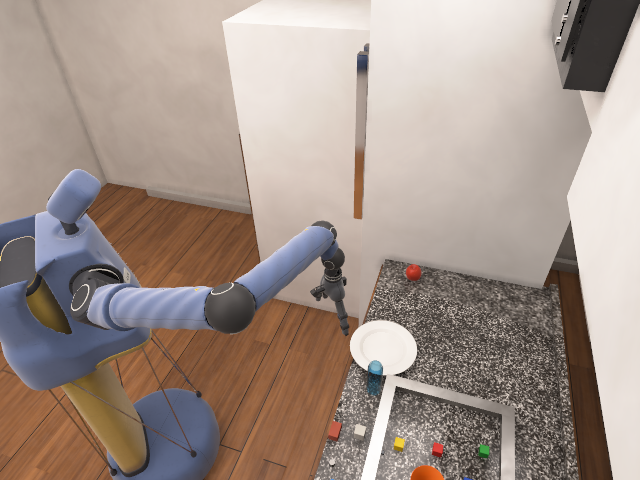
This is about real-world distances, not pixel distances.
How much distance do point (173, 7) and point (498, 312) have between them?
2.921m

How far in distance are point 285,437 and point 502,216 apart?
162.2 cm

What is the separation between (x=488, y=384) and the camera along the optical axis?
1.596 m

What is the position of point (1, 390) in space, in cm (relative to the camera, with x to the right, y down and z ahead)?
(-194.4, 91.8, 268.4)

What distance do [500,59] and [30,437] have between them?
9.692 feet

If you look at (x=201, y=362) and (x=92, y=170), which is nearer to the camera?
(x=201, y=362)

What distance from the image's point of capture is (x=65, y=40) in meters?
3.572

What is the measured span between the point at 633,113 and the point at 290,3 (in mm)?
1940

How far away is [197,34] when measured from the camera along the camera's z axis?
3171 mm

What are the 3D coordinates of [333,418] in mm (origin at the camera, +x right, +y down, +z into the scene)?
(48, 632, 1557)

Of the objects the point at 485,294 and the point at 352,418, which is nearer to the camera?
the point at 352,418

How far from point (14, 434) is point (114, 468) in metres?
0.800

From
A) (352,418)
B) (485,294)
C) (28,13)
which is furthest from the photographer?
(28,13)

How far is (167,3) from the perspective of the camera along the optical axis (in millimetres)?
3098

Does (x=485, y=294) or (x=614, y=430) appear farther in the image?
(x=485, y=294)

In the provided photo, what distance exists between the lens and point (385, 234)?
2036mm

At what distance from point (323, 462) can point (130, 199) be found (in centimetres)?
356.4

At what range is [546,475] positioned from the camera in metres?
1.352

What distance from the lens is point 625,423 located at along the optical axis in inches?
23.30

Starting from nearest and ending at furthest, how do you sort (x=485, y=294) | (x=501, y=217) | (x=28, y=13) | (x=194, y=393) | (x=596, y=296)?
(x=596, y=296)
(x=501, y=217)
(x=485, y=294)
(x=194, y=393)
(x=28, y=13)

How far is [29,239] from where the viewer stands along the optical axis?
4.921 ft

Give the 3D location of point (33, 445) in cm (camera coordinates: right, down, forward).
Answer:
(-157.3, 112.8, 241.5)

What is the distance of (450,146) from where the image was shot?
5.483 feet
